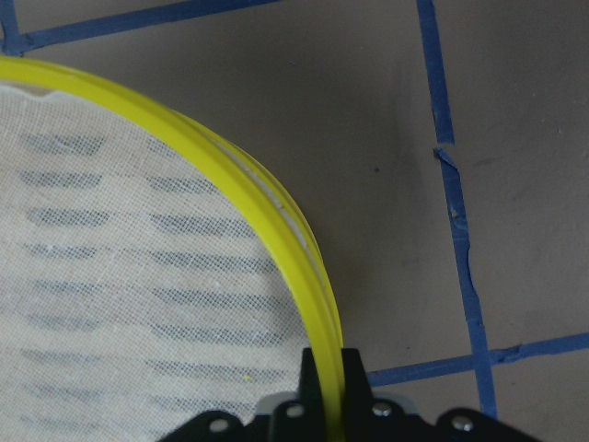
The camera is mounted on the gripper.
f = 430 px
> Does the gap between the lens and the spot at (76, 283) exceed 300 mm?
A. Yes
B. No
B.
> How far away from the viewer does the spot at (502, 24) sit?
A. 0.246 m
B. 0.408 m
A.
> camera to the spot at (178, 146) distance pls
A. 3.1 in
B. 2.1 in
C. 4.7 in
C.
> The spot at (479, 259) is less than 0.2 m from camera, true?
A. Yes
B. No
B.
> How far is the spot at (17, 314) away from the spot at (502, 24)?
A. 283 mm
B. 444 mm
A.
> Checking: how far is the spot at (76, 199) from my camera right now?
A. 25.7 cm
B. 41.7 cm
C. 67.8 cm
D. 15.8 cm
D.
